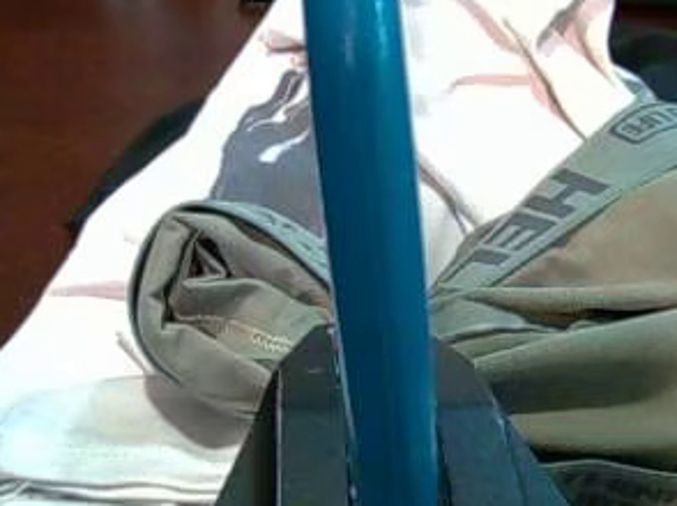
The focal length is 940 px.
Looking at this photo, is the surface at column 323, row 118 or the surface at column 560, row 286 farther from where the picture was taken? Looks like the surface at column 560, row 286.
Estimate depth: the surface at column 353, row 419. Measure in cm. The camera is 6.9cm from the surface at column 353, row 419.
Does the surface at column 5, row 410 appear deeper in the image than the surface at column 553, row 366? Answer yes or no. Yes
Could you estimate how far the surface at column 539, row 290 is from the camera? Measure in cm. It's 24.2cm away.
